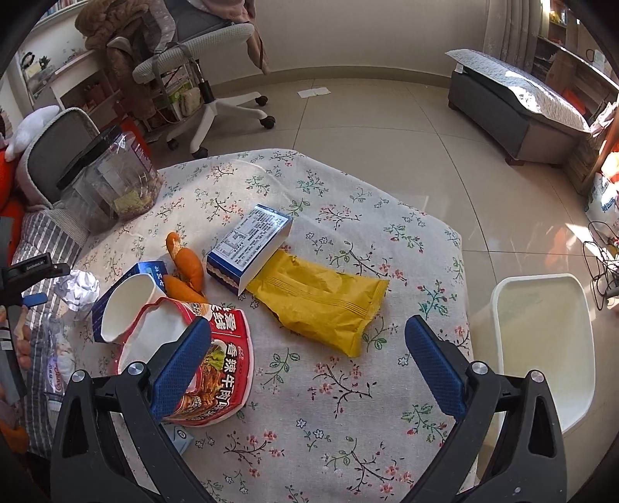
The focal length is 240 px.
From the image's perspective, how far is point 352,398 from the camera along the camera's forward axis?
17.1 cm

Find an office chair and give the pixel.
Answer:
(201, 70)

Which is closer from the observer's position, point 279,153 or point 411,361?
point 411,361

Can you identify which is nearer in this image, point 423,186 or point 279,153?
point 279,153

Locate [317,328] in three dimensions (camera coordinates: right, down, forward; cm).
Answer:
(0.7, 6.3, 19.4)

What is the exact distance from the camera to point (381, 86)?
1134 mm

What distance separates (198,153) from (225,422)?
3.135 ft

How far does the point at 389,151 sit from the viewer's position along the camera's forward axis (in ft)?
2.481

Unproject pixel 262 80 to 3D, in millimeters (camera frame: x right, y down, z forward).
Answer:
(-325, -1193, 1312)

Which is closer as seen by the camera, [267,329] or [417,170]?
[267,329]

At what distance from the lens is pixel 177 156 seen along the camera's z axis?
0.927m

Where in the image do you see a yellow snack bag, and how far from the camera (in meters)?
(321, 302), 0.211 meters

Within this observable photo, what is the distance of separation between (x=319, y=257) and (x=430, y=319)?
0.130 meters

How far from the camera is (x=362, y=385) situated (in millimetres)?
175

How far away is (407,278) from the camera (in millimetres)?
222

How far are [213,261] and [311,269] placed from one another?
4.18 inches

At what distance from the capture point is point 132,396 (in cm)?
4.7

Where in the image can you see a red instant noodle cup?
(204,366)

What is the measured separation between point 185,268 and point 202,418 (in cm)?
16.5

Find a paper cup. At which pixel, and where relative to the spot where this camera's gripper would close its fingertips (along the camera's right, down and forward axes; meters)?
[128, 310], offset (-0.167, 0.016, 0.038)

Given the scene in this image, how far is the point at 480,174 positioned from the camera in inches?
26.02

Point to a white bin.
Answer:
[542,348]
